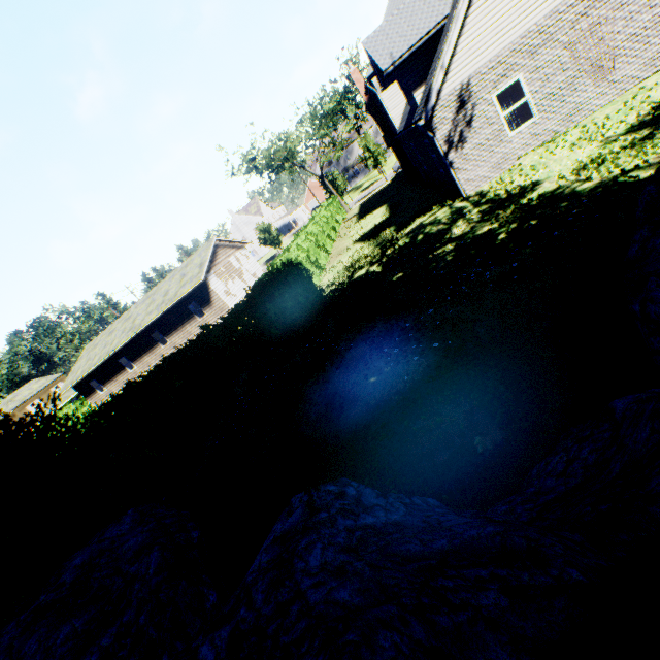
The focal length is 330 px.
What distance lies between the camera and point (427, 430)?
16.6 ft

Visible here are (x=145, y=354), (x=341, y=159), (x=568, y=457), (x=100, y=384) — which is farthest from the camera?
(x=341, y=159)

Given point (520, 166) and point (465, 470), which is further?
point (520, 166)

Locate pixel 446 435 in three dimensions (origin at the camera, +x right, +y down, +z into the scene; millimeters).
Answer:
(1680, 1530, 4777)

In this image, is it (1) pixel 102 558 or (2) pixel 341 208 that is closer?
(1) pixel 102 558

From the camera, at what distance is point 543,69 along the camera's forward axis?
1108cm

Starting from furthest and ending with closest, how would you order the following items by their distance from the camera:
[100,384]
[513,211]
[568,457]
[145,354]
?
[100,384], [145,354], [513,211], [568,457]

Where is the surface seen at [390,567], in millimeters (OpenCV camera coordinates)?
(260, 1023, 1421)

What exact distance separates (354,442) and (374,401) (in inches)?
37.7

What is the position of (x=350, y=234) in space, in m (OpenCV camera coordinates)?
(1.53, -7.24, 25.05)

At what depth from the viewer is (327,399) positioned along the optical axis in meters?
7.72

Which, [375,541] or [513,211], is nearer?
[375,541]

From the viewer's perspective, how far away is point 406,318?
844 centimetres

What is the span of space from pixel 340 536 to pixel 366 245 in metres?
17.6

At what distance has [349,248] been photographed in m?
21.0

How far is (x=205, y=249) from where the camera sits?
29391mm

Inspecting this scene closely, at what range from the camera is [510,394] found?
15.0ft

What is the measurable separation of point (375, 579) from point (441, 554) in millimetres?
361

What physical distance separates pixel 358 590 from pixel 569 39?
15.9m

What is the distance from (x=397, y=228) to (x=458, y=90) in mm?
6212

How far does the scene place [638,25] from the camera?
1037cm

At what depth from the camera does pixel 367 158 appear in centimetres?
4525

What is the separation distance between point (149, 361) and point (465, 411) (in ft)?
106
